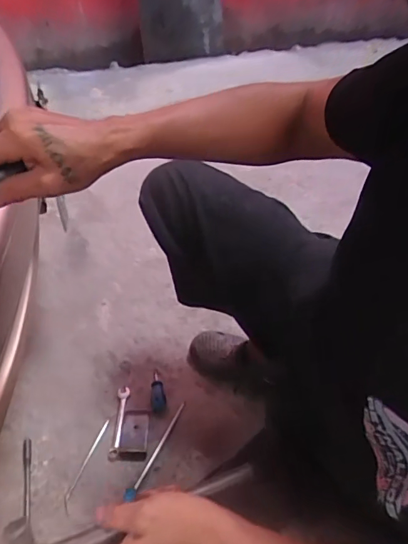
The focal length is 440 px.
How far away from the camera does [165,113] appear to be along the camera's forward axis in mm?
441

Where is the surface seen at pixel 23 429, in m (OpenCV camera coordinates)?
(-0.342, 0.298, 0.827)

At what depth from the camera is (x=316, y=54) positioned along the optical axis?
197.8cm

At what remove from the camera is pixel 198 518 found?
41.0 cm

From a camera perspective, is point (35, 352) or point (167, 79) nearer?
point (35, 352)

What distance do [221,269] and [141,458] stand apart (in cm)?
41.1

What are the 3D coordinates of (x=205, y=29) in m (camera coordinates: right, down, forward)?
(0.007, -1.035, 1.861)

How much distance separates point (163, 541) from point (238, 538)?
0.07 meters

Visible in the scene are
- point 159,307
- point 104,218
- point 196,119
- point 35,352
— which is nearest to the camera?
point 196,119

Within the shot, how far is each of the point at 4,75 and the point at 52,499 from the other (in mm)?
954

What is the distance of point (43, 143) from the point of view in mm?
379

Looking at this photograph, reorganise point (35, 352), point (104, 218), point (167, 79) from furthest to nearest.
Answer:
1. point (167, 79)
2. point (104, 218)
3. point (35, 352)

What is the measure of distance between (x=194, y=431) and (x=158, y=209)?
445mm

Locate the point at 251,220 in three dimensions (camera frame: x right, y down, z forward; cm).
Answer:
(7.2, -7.7, 65.5)

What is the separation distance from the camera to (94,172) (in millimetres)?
412

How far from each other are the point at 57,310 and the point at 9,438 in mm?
308

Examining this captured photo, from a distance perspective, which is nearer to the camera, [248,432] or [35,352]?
[248,432]

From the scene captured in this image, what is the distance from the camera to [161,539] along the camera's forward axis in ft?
1.31

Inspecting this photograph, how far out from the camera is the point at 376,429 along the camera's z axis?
13.20 inches

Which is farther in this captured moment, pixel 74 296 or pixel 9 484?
pixel 74 296

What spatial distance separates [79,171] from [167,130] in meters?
0.10

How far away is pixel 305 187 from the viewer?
131.7 centimetres

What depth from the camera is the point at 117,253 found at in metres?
1.19
